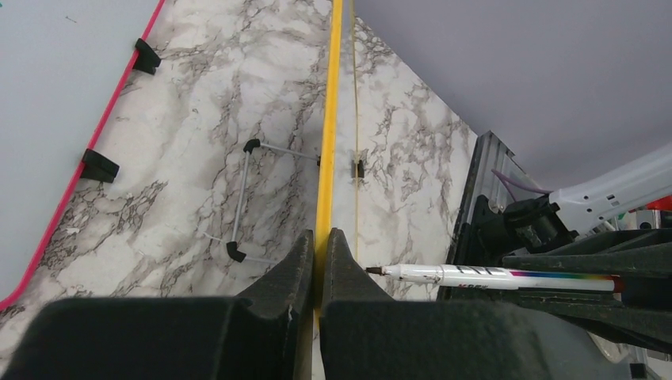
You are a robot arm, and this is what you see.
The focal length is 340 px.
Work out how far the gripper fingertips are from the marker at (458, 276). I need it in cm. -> 7 cm
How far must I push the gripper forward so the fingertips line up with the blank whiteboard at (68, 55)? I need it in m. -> 0.20 m
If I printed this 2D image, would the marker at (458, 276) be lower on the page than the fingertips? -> Yes
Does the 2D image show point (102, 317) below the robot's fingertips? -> Yes
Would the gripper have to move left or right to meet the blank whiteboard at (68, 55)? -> Left
